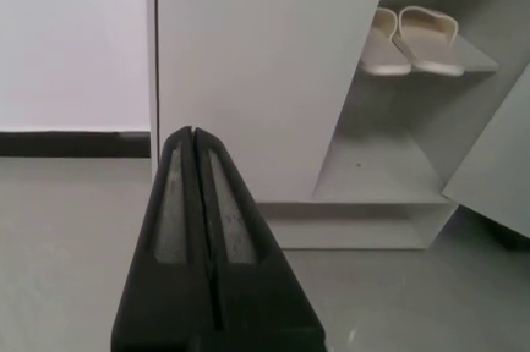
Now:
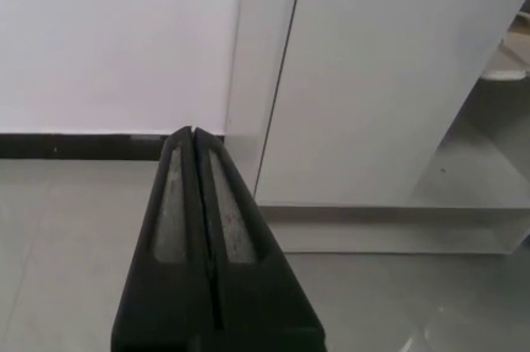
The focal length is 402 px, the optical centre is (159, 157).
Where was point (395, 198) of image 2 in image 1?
[303, 193]
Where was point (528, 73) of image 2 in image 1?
[413, 68]
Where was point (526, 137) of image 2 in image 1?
[436, 131]
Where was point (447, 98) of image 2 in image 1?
[332, 92]
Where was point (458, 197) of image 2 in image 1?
[368, 191]
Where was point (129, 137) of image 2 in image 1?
[63, 134]
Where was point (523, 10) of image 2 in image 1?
[431, 5]
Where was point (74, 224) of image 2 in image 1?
out of view
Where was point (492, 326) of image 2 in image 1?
[399, 319]
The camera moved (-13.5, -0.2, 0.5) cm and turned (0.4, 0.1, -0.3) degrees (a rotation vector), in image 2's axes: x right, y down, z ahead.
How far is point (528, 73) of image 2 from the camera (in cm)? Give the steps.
Same point in image 1: (413, 68)
Lens distortion: too large to triangulate
Estimated depth: about 47.3 cm
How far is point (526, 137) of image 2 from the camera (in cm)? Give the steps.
Same point in image 1: (436, 131)
Lens distortion: too large to triangulate
Estimated depth: about 59.4 cm
